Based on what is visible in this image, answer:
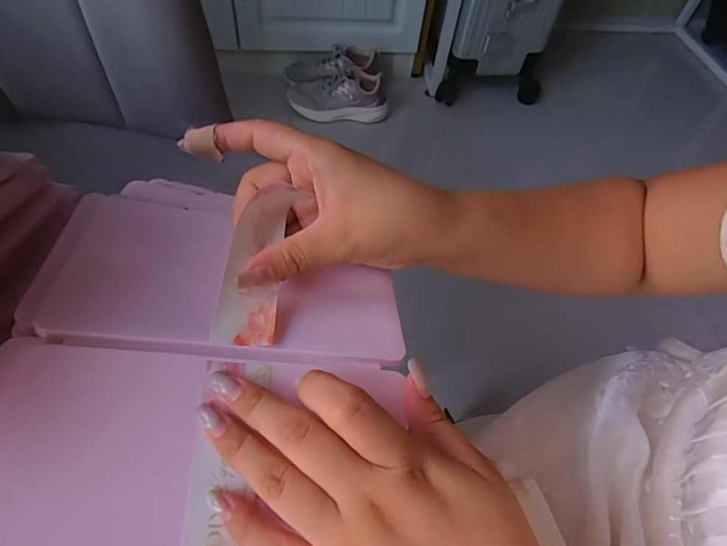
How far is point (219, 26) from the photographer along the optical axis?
1.165 metres

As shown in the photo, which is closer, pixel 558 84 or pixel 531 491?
pixel 531 491

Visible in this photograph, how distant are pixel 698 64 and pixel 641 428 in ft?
5.930

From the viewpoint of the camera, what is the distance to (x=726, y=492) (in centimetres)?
18.7

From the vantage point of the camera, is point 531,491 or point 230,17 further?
point 230,17

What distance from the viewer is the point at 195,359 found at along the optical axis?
20.7 centimetres

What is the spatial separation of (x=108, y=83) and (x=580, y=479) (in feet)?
1.588

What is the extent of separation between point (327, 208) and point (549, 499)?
0.848ft

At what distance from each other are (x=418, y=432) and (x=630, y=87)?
1810 mm

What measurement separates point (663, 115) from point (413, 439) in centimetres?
188.9

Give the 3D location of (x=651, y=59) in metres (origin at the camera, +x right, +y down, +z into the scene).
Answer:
(1.006, -0.746, 1.558)

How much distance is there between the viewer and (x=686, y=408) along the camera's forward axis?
31.6 cm

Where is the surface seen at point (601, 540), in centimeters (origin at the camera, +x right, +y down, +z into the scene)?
(15.2, 17.0, 28.4)

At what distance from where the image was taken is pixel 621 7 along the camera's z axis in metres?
1.366

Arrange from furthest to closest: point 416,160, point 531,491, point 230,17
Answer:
1. point 416,160
2. point 230,17
3. point 531,491

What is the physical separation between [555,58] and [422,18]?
18.96 inches

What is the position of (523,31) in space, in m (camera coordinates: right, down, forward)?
(0.391, -0.591, 1.092)

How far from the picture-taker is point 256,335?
221 millimetres

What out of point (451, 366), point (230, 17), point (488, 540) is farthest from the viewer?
point (230, 17)

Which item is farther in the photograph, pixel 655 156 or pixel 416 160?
pixel 655 156

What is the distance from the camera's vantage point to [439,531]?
0.539ft

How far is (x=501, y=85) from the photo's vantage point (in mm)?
1290

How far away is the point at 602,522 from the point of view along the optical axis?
291 mm
